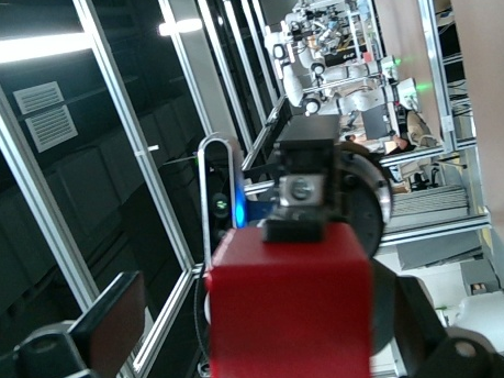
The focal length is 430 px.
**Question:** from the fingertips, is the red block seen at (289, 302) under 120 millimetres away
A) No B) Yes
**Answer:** B

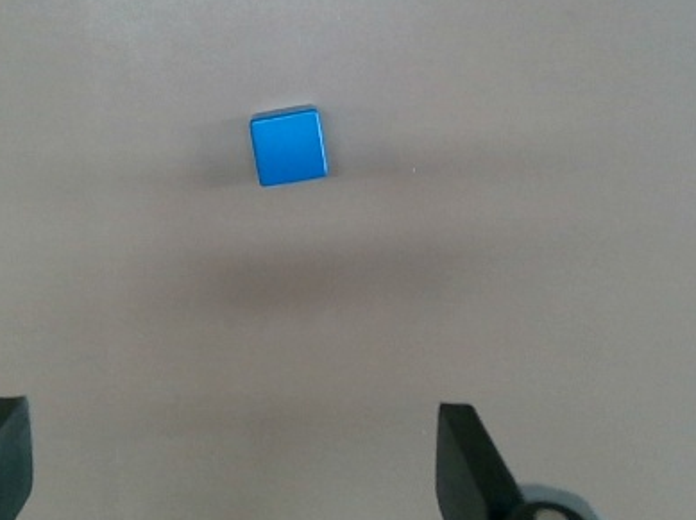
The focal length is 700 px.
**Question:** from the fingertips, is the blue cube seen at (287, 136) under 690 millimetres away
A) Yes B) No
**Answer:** A

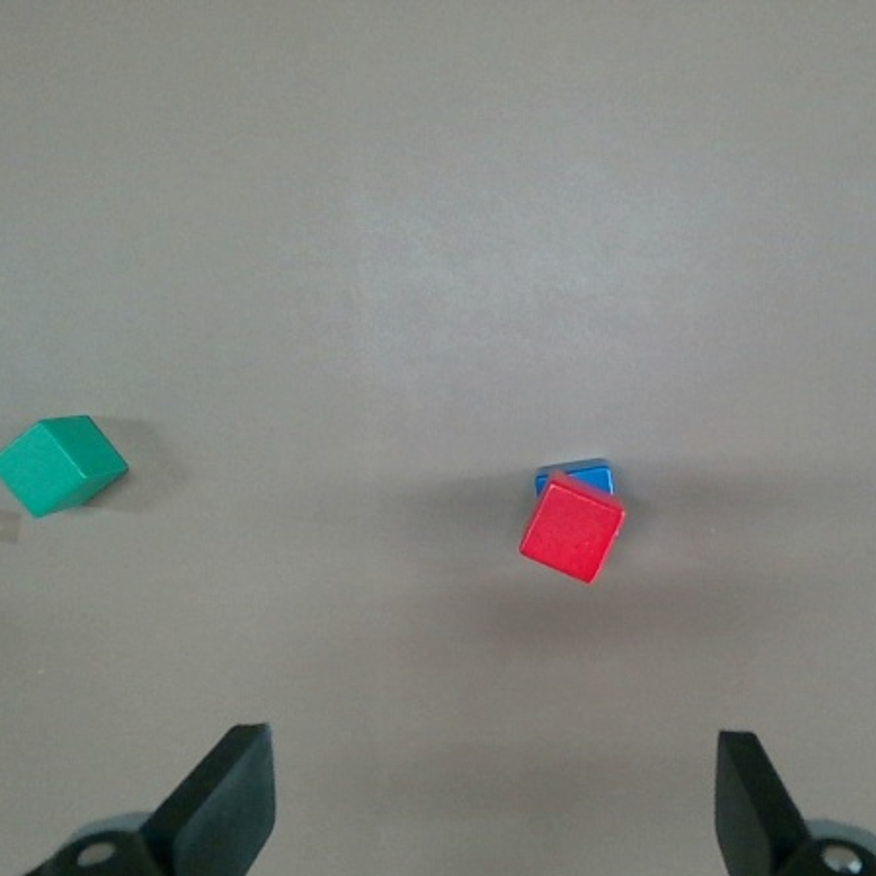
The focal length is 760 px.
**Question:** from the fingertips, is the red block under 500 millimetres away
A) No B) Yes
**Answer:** B

